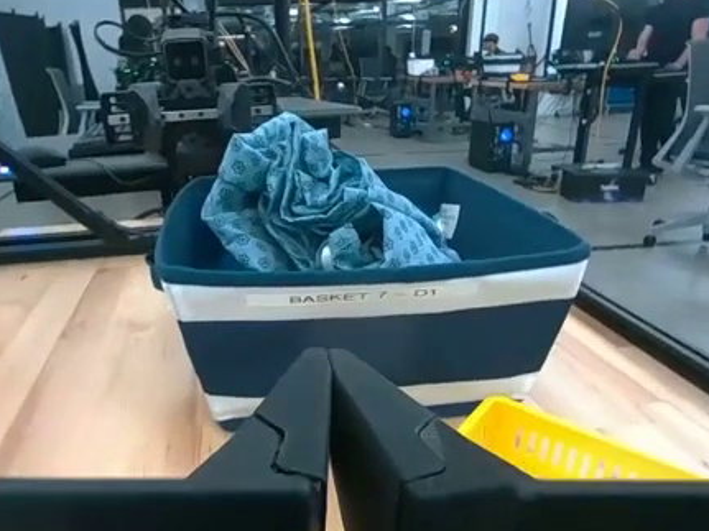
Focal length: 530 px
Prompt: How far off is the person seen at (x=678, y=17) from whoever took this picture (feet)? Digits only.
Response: 13

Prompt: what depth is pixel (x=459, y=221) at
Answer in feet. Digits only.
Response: 2

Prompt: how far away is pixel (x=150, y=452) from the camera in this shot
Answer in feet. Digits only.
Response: 1

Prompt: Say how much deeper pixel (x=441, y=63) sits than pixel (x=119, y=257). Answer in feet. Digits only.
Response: 15

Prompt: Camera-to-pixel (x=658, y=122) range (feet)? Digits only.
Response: 14

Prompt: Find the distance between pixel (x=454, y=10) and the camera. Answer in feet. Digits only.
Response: 17

